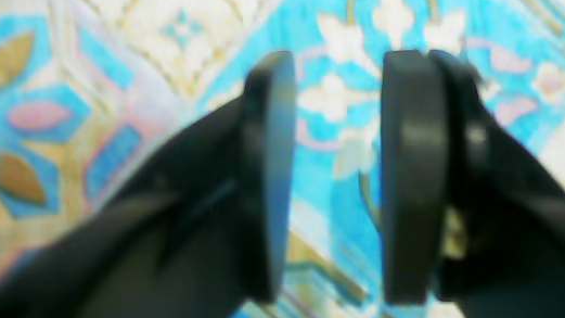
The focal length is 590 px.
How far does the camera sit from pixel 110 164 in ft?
0.568

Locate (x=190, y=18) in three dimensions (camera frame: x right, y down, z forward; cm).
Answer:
(-2.6, -4.1, 17.5)

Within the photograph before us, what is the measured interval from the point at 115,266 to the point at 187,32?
4.53 inches

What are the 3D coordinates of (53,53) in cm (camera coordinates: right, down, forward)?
(-6.4, -3.0, 17.5)

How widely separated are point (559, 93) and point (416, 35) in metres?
0.048

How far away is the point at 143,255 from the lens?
0.245 ft

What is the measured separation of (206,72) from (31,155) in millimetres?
53

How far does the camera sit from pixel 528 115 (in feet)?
0.563

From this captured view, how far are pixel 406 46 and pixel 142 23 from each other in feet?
0.253

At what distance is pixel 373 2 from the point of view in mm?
174

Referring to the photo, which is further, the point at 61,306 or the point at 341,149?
the point at 341,149

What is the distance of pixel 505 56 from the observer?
0.566ft

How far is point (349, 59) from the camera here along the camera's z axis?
17.3 cm

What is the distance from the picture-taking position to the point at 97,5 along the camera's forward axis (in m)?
0.175

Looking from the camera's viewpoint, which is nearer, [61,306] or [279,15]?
[61,306]

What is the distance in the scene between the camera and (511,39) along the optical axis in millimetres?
173

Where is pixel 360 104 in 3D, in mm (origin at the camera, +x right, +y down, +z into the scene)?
(23, -16, 172)

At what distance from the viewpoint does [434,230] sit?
3.54 inches

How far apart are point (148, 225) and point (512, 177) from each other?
0.162ft
